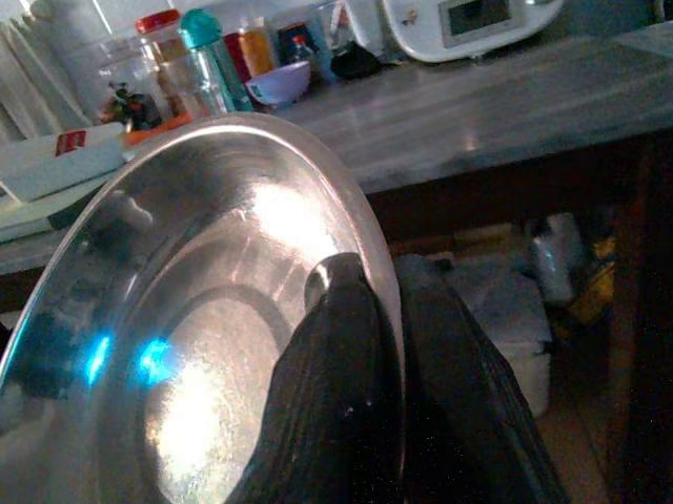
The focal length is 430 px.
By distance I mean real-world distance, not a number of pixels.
The straight-line distance between pixel x=571, y=257 and pixel x=542, y=154 is 23.5 inches.
Between pixel x=542, y=154 and pixel x=571, y=257, the nearer to the camera turns out to be pixel x=542, y=154.
From the viewpoint of this photo, pixel x=267, y=217 is 5.6 inches away.
Straight-line distance, pixel x=184, y=340 to pixel x=349, y=33: 34.4 inches.
Pixel x=68, y=147 and pixel x=53, y=322 are 24.9 inches apart.
As for pixel x=68, y=147 and pixel x=184, y=340, the farther away is pixel x=68, y=147.
Measured from the camera, pixel x=349, y=33 is 34.8 inches away.
The camera sees pixel x=53, y=322 at a depth of 6.8 inches.
